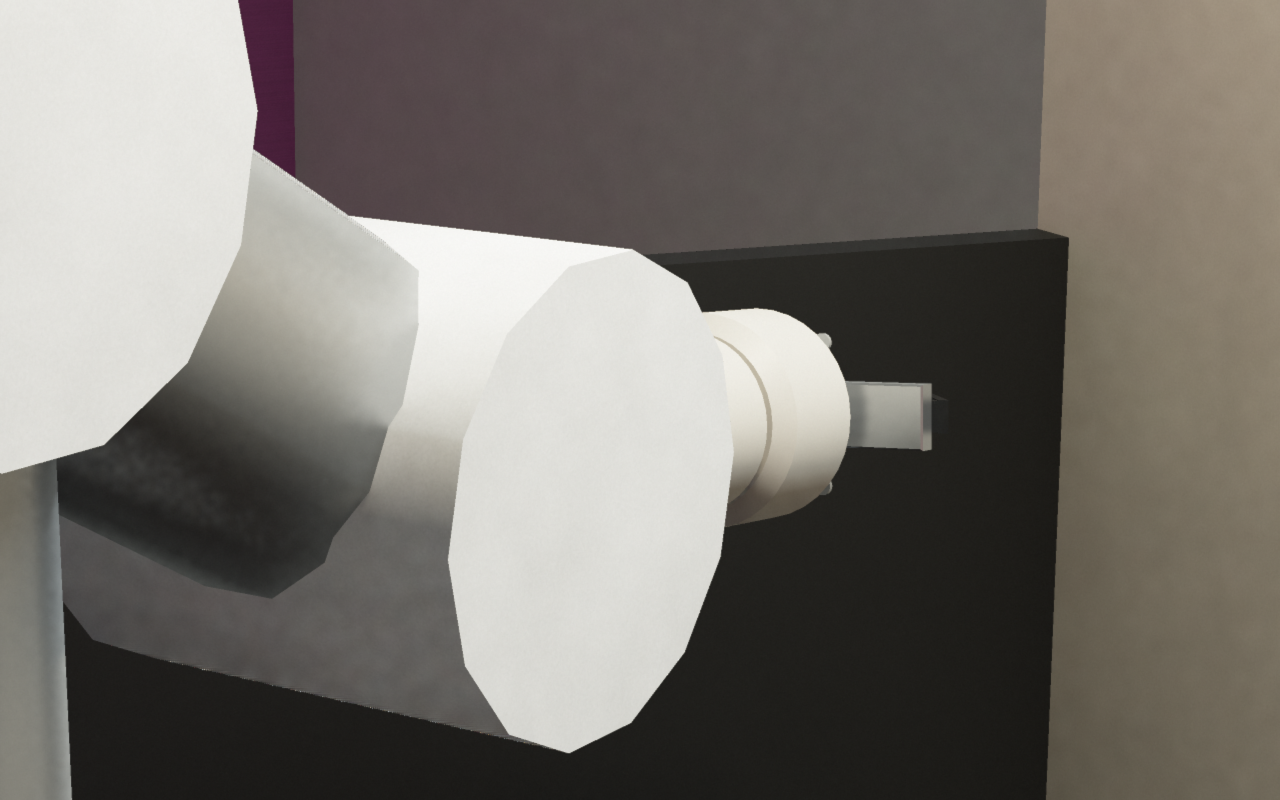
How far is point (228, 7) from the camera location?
524 millimetres

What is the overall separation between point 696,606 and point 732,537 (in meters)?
0.312

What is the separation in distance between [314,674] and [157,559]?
0.045m

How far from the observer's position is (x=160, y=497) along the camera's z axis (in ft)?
1.897

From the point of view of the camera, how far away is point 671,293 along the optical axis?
65.1 cm

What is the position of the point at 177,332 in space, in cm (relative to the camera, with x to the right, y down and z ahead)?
(-8.0, -1.2, 52.3)

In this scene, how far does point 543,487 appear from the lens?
61.9 centimetres

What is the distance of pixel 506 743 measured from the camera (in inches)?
38.13

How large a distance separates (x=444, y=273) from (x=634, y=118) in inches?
139.79

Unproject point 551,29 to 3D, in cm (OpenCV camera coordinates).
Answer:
(-12.5, -52.2, 424.7)

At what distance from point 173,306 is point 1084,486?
55.4 cm

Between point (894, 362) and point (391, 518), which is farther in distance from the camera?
point (894, 362)

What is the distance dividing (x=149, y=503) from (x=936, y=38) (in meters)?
3.255

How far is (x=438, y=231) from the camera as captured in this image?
2.157 ft

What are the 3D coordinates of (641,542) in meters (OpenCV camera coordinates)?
(0.000, 0.031, 0.654)

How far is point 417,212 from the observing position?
14.782ft

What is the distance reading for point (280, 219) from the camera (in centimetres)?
57.7

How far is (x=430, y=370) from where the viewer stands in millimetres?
605

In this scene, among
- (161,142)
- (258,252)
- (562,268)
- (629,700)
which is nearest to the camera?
(161,142)

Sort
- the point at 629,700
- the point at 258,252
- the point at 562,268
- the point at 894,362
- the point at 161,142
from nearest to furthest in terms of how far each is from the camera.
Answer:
the point at 161,142 → the point at 258,252 → the point at 562,268 → the point at 629,700 → the point at 894,362

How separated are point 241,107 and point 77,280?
0.049 metres

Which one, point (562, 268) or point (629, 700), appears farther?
point (629, 700)
